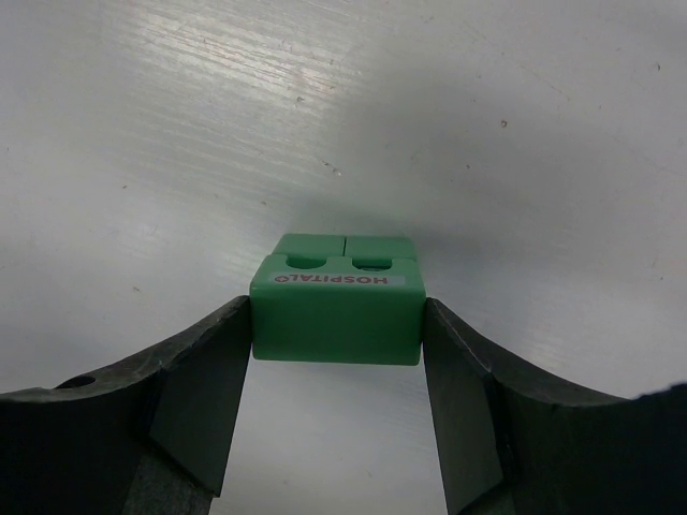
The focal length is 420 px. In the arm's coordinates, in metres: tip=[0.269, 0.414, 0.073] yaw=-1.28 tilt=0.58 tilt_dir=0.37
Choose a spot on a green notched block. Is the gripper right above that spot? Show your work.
Green notched block: pixel (339, 299)
Going straight down, the gripper lands at: (336, 308)
Gap right in the picture ~ 0.002 m
Gap up in the picture ~ 0.007 m
Picture right, in the arm's axes = (cos(yaw), sin(yaw)) = (cos(-1.28), sin(-1.28)) = (0.287, -0.958)
Picture up, in the arm's axes = (-sin(yaw), cos(yaw)) = (0.958, 0.287)
Move = gap right * picture right + gap up * picture up = 0.002 * (0.287, -0.958) + 0.007 * (0.958, 0.287) = (0.007, 0.000) m
Target = tip + move = (0.269, 0.414) + (0.007, 0.000) = (0.276, 0.414) m
Length of the move = sqrt(0.007**2 + 0.000**2) = 0.007 m
Lined up (within 0.02 m)? 0.007 < 0.02, so yes
